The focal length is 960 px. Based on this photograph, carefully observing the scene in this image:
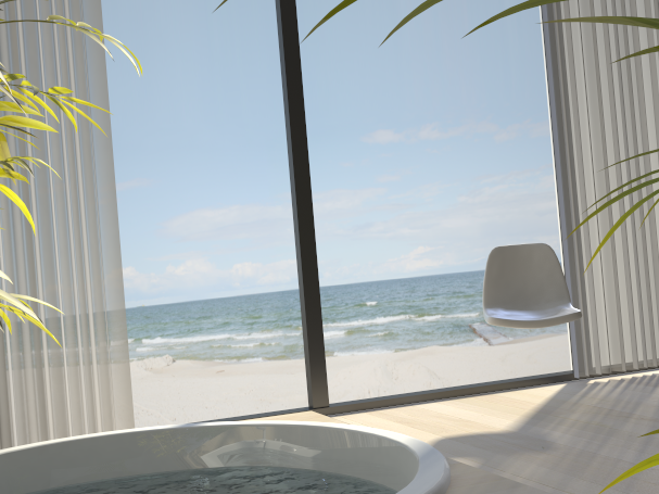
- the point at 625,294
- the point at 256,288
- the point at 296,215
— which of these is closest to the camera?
the point at 296,215

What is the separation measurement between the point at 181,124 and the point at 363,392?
4.95 meters

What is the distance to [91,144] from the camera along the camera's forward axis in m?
3.70

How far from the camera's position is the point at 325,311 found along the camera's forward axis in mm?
14803

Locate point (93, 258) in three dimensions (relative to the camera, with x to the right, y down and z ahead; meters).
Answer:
(-0.93, 0.05, 3.73)

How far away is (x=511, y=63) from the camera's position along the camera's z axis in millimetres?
15124

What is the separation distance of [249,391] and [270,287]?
161cm

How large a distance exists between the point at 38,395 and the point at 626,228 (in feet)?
9.29

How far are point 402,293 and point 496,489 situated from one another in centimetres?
1270

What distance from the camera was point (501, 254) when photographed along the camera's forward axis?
425cm

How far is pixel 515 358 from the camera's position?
15088mm

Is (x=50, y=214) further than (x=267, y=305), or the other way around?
(x=267, y=305)

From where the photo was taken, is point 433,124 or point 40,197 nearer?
point 40,197

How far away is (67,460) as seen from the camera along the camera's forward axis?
313cm

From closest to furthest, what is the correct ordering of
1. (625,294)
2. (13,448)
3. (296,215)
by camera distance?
1. (13,448)
2. (296,215)
3. (625,294)

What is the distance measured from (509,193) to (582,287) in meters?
10.7

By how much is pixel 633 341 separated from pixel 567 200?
75 centimetres

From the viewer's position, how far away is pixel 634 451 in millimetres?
3125

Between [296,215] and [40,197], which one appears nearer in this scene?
[40,197]

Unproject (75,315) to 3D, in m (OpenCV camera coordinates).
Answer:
(-0.98, 0.26, 3.67)

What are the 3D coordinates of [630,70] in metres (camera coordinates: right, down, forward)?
(1.44, -0.85, 4.70)

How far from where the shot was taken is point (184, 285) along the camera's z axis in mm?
14339

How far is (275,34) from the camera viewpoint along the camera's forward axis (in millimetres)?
14742
